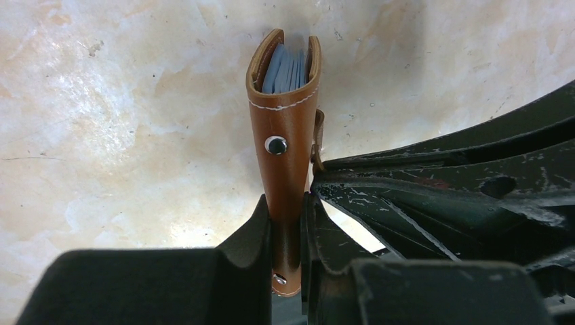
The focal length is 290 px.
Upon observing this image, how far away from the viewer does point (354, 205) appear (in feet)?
0.453

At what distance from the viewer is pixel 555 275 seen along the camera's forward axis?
0.089 meters

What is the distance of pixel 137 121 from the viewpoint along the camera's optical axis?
0.487ft

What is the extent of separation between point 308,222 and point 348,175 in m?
0.040

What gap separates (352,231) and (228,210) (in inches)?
3.91

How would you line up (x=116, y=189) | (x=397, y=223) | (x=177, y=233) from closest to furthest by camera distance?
(x=397, y=223), (x=116, y=189), (x=177, y=233)

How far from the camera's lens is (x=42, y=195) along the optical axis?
0.156 meters

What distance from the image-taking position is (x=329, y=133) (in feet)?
0.588

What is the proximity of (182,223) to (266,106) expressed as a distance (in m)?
0.136

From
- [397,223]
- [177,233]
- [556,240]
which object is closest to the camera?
[556,240]

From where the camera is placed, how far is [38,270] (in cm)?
17.9

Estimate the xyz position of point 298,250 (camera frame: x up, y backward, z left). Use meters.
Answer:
(-0.035, -0.118, -0.002)

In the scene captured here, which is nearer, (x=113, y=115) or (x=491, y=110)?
(x=113, y=115)

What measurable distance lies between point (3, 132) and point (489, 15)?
0.259 meters

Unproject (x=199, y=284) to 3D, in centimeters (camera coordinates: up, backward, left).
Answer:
(-1.3, -3.2, 1.0)

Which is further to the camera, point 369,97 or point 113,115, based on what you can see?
point 369,97

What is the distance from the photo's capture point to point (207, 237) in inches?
7.79

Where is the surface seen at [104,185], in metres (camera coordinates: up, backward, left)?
(-0.013, -0.162, 0.105)

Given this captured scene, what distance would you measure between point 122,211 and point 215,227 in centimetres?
5.6

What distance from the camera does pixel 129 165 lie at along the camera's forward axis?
159mm

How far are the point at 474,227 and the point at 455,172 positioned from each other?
2.7 cm

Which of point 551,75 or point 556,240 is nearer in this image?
point 556,240

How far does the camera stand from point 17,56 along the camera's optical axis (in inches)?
4.85
